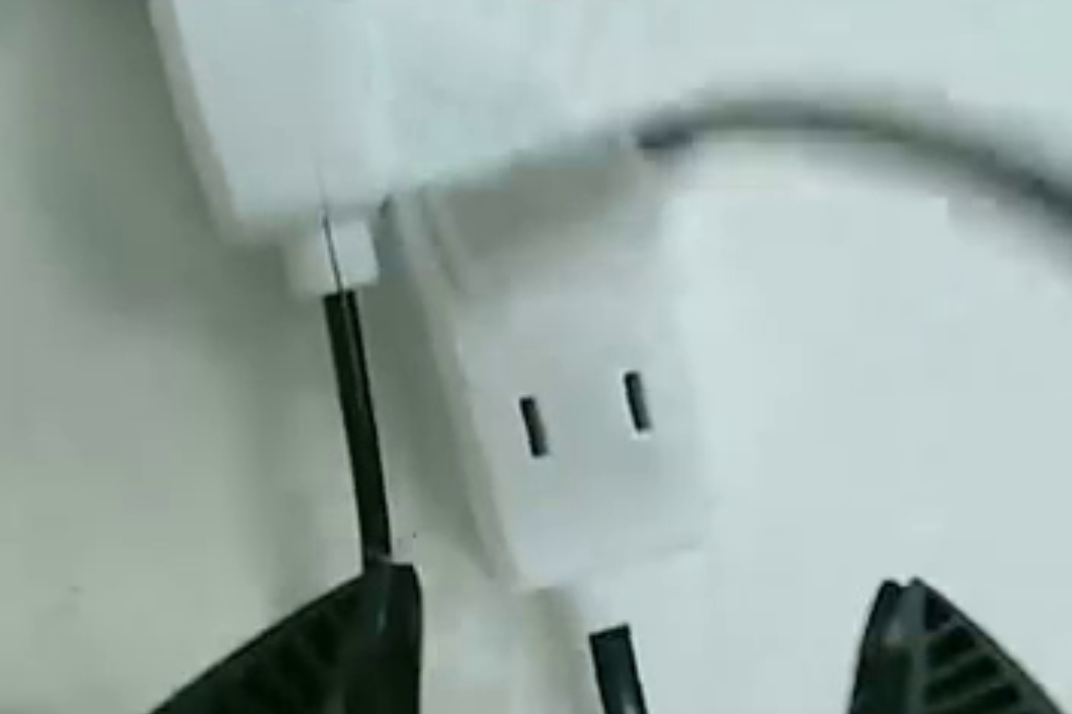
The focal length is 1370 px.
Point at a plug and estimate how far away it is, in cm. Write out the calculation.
Pixel: (542, 265)
Opposite edges: (516, 165), (626, 567)
Size in pixels = sqrt((626 - 516)^2 + (567 - 165)^2) = 417 px
Physical size: about 5.2 cm
Depth = focal length * physical size / size in pixels = 1370 * 5.2 / 417 = 17.1 cm
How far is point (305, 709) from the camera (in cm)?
11.3
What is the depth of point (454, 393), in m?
0.170
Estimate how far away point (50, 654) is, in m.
0.168
